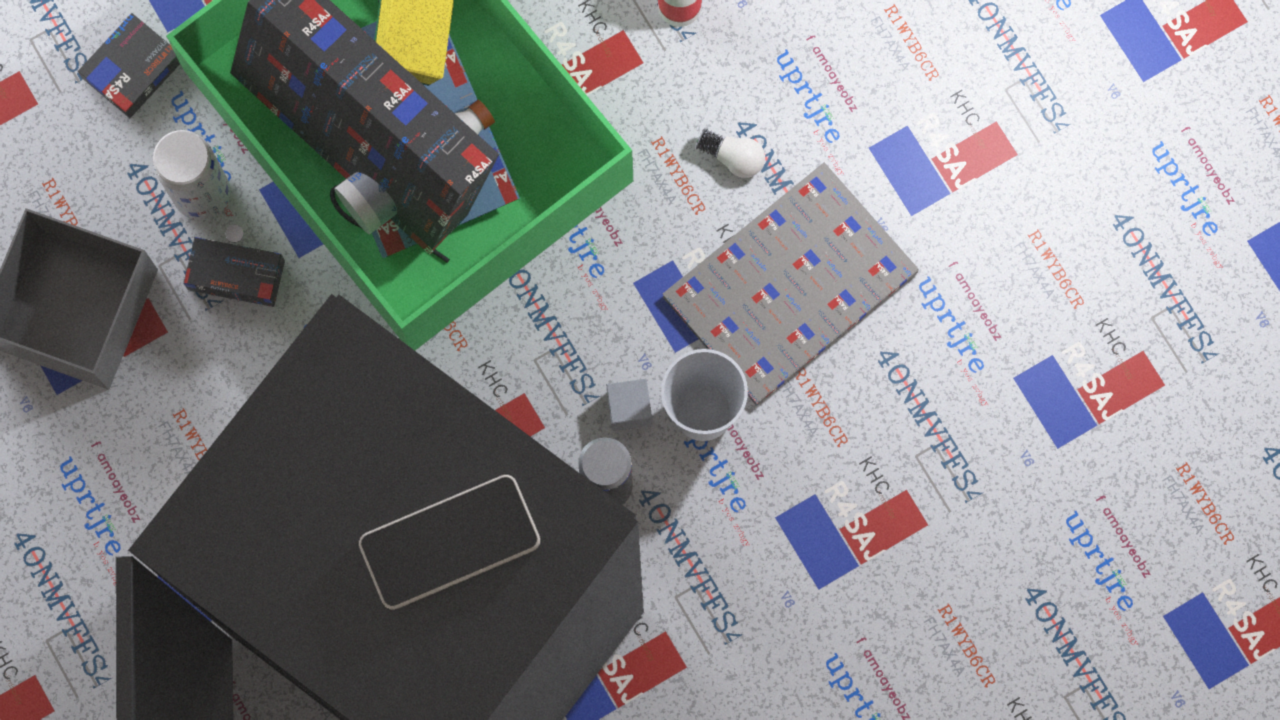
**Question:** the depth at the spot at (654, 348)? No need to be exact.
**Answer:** ~316 cm

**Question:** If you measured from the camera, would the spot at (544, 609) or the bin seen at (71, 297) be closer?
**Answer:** the spot at (544, 609)

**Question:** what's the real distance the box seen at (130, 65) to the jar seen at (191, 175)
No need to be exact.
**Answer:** ~21 cm

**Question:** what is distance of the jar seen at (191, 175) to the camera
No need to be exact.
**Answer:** ~306 cm

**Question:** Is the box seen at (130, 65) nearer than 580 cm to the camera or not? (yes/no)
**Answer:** yes

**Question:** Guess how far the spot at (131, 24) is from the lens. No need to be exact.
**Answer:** ~322 cm

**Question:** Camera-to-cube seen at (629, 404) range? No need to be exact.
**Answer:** ~311 cm

